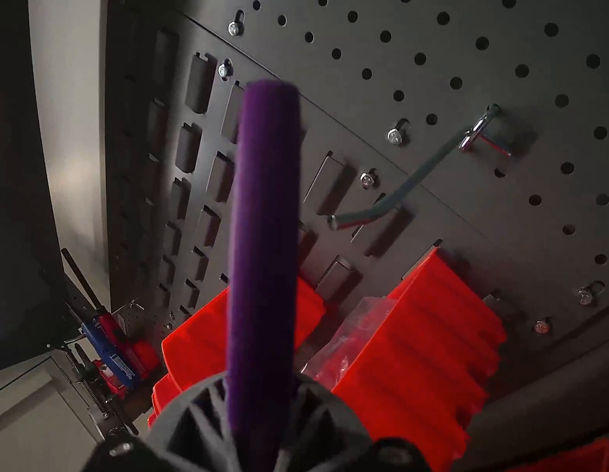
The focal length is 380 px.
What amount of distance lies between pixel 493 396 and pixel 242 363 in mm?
291

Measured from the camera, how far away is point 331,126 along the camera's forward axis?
0.919ft

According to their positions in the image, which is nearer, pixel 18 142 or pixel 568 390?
pixel 568 390

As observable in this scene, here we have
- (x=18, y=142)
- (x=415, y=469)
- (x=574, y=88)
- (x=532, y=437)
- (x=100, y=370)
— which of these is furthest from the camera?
(x=100, y=370)

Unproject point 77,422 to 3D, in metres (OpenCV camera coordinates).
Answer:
(-1.417, 1.175, 2.077)

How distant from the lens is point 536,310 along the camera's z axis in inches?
9.65

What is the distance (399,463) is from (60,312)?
112.7cm

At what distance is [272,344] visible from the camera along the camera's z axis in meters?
0.07

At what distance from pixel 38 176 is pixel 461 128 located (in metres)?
0.71

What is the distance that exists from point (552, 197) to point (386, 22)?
0.14 metres

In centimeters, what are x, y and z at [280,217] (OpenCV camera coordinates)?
(-0.4, -0.4, 7.4)

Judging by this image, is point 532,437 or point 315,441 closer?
point 315,441

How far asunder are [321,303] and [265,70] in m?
0.20

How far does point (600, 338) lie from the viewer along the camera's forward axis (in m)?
0.23

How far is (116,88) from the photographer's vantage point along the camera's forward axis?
0.41 m

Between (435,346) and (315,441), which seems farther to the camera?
(435,346)

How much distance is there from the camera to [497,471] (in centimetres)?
32.0

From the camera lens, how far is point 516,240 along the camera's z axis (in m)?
0.24

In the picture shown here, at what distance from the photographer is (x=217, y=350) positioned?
270 mm

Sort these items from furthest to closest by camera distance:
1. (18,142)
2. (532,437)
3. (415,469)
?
(18,142), (532,437), (415,469)

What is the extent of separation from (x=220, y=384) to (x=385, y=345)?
0.375ft

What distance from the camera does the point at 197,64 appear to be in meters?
0.32

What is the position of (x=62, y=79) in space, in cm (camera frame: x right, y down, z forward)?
(-36.3, -24.7, 52.7)
